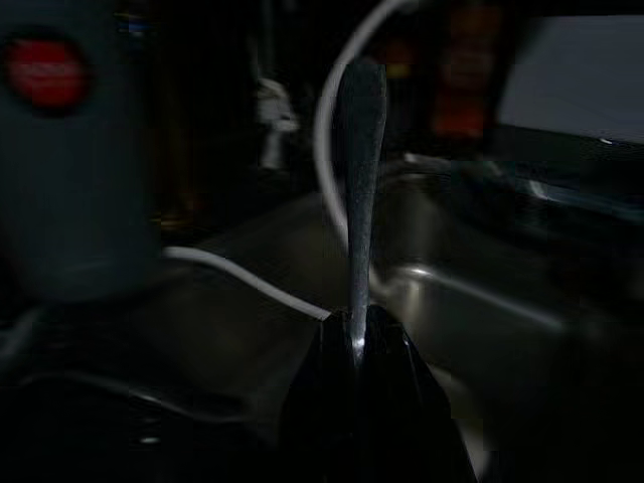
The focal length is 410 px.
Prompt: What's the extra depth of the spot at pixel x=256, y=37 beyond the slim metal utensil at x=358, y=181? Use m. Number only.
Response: 0.347

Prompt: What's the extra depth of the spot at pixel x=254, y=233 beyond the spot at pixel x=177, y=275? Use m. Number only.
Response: 0.072

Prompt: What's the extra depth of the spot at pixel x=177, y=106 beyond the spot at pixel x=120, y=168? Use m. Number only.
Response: 0.088

